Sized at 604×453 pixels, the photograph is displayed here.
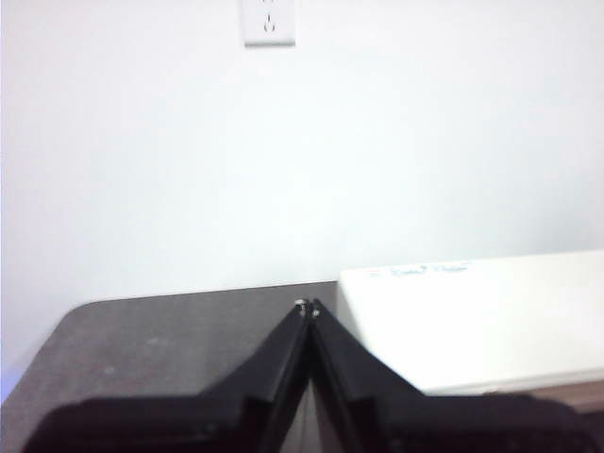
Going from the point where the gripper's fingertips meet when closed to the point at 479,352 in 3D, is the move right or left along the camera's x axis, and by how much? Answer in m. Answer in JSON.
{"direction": "right", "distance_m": 0.149}

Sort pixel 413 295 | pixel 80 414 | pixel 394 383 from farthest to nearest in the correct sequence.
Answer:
pixel 413 295 → pixel 394 383 → pixel 80 414

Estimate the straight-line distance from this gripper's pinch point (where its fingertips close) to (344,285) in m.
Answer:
0.361

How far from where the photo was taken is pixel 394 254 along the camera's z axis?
0.878 metres

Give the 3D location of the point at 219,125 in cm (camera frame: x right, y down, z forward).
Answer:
(-15.5, -17.4, 73.8)

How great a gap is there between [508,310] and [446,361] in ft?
0.357

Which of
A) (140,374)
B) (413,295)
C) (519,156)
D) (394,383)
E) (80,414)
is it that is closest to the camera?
(80,414)

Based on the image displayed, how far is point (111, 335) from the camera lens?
72.7 cm

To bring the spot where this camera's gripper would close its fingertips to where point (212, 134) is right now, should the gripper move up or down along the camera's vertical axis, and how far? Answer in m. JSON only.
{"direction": "up", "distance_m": 0.190}

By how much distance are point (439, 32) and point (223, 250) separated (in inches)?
21.50

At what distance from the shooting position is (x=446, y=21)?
28.02 inches

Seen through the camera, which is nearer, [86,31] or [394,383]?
[394,383]

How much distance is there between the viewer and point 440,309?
1.432 ft

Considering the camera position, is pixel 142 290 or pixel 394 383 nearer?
pixel 394 383

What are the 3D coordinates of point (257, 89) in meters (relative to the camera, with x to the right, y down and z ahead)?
(-0.088, -0.233, 0.723)

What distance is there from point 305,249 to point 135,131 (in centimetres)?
37.6

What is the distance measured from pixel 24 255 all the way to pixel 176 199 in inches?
11.48

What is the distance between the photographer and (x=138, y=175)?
0.751 m

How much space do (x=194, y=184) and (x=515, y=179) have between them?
1.989 feet

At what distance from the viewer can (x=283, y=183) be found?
2.604ft

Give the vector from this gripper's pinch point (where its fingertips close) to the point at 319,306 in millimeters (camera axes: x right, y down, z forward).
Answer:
(2, -6, 3)

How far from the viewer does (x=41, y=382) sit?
2.056 feet

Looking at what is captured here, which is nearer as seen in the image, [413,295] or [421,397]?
[421,397]

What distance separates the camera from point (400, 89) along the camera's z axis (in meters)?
0.747

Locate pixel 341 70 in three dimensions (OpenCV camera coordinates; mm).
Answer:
(54, -266, 726)

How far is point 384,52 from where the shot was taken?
2.370 ft

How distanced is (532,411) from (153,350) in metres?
0.716
